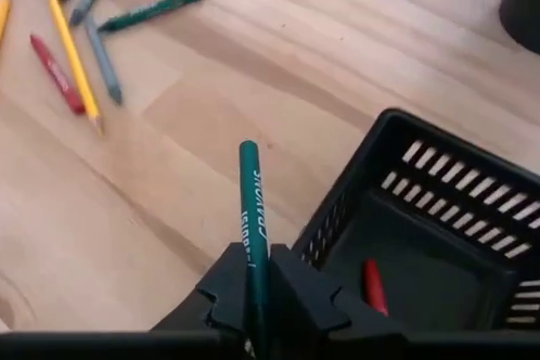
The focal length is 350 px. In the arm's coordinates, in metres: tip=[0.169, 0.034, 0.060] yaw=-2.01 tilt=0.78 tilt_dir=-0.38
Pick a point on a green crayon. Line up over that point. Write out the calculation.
Green crayon: at (252, 217)
Spot straight below the gripper: (258, 297)
Gap right in the picture ~ -0.003 m
Gap up in the picture ~ 0.012 m
Picture right, in the arm's axes = (cos(yaw), sin(yaw)) = (cos(-2.01), sin(-2.01)) = (-0.425, -0.905)
Picture up, in the arm's axes = (-sin(yaw), cos(yaw)) = (0.905, -0.425)
Move = gap right * picture right + gap up * picture up = -0.003 * (-0.425, -0.905) + 0.012 * (0.905, -0.425) = (0.012, -0.002) m
Goal = tip + move = (0.169, 0.034) + (0.012, -0.002) = (0.181, 0.032) m
Distance to move = sqrt(0.012**2 + (-0.002)**2) = 0.012 m
Already lined up (within 0.02 m)? 0.012 < 0.02, so yes
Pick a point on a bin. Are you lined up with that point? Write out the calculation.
Bin: at (447, 233)
Spot straight below the gripper: (258, 297)
Gap right in the picture ~ 0.103 m
Gap up in the picture ~ 0.032 m
Picture right, in the arm's axes = (cos(yaw), sin(yaw)) = (cos(-2.01), sin(-2.01)) = (-0.425, -0.905)
Picture up, in the arm's axes = (-sin(yaw), cos(yaw)) = (0.905, -0.425)
Move = gap right * picture right + gap up * picture up = 0.103 * (-0.425, -0.905) + 0.032 * (0.905, -0.425) = (-0.015, -0.107) m
Goal = tip + move = (0.169, 0.034) + (-0.015, -0.107) = (0.154, -0.073) m
Distance to move = sqrt((-0.015)**2 + (-0.107)**2) = 0.108 m
Lined up (within 0.02 m)? 0.108 >= 0.02, so no
